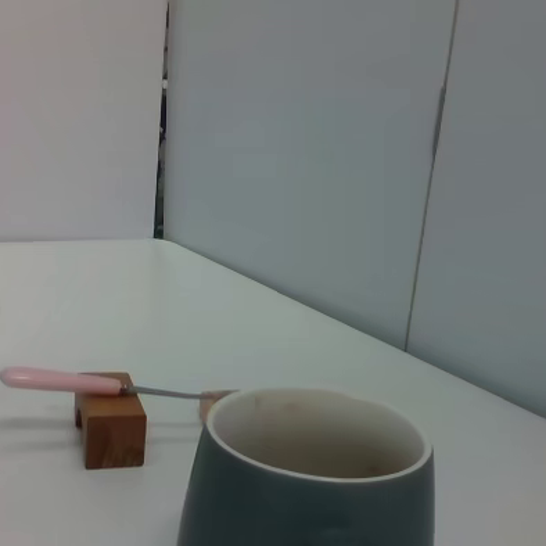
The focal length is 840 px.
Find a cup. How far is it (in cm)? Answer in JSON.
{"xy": [306, 532], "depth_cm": 25.1}
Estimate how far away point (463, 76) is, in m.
0.591
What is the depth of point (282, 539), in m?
0.253
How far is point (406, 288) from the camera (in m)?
0.663
